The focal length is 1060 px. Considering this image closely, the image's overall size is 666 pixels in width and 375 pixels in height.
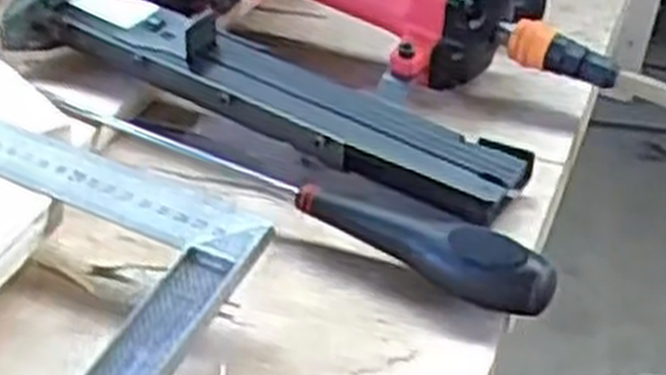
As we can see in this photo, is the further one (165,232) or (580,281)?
(580,281)

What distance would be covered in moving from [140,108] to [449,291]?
23.4 cm

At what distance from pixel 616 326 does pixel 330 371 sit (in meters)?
1.148

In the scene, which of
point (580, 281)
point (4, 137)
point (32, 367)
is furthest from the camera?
point (580, 281)

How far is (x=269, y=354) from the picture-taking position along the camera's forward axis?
0.447 meters

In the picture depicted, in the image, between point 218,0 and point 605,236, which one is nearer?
point 218,0

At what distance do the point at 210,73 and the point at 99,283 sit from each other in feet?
0.481

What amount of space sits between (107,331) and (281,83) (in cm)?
17.4

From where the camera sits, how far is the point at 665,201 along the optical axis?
1.728 m

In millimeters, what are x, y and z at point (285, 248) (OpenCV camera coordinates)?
(-22, 28, 510)

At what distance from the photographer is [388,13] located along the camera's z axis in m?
0.632

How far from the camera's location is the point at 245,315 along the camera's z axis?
0.469m

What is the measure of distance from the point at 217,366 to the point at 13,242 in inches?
4.08

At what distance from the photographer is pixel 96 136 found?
0.575 m

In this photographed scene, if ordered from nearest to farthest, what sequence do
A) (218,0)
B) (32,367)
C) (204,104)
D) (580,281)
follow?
(32,367), (204,104), (218,0), (580,281)

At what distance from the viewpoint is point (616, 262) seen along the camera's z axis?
1614 mm

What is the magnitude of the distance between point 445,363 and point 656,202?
1376 mm

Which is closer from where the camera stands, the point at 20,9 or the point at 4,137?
the point at 4,137

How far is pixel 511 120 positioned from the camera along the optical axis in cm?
60.5

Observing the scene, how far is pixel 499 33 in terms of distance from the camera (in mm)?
606

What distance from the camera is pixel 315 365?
0.440 metres

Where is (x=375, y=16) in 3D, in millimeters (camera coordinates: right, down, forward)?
(26, -104, 643)

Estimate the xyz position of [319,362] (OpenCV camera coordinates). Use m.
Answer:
(-0.005, 0.071, 0.442)
